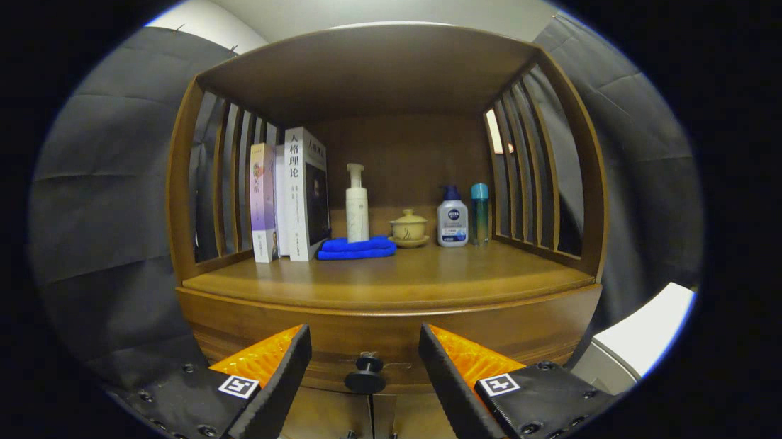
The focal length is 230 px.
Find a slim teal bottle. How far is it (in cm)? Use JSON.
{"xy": [480, 213], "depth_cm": 42.3}
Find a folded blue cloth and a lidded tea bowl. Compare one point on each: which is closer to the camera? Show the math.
Folded blue cloth: pixel (356, 248), depth ~ 38.6 cm
Lidded tea bowl: pixel (408, 229), depth ~ 44.4 cm
Comparison: 38.6 < 44.4
Closer to the camera: folded blue cloth
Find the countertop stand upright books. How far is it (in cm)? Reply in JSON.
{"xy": [288, 199], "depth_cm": 37.3}
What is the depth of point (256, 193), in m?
0.357
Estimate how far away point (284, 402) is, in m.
0.073
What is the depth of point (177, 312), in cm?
58.0
